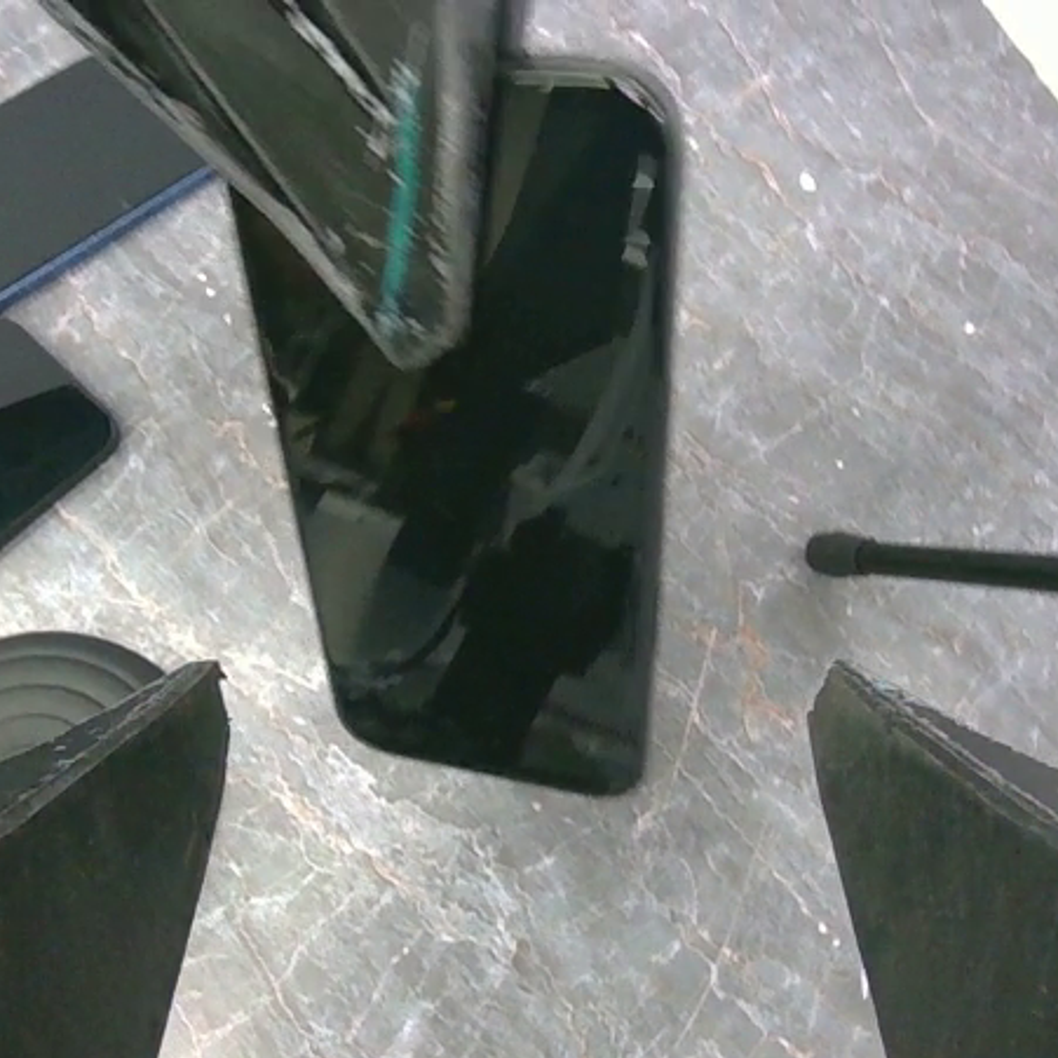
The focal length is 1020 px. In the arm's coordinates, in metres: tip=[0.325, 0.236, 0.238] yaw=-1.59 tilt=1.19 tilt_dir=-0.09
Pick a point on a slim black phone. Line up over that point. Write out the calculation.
Slim black phone: pixel (475, 468)
Spot straight below the gripper: (465, 739)
Offset right in the picture ≈ -0.006 m
Offset up in the picture ≈ 0.040 m
Picture right, in the arm's axes = (cos(yaw), sin(yaw)) = (cos(-1.59), sin(-1.59)) = (-0.019, -1.000)
Picture up, in the arm's axes = (-sin(yaw), cos(yaw)) = (1.000, -0.019)
Move = offset right × picture right + offset up × picture up = -0.006 × (-0.019, -1.000) + 0.040 × (1.000, -0.019) = (0.040, 0.005) m
Target = tip + move = (0.325, 0.236) + (0.040, 0.005) = (0.365, 0.241) m
Distance to move = √(0.040² + 0.005²) = 0.040 m
Lined up to begin with (within 0.02 m)? 0.040 ≥ 0.02, so no
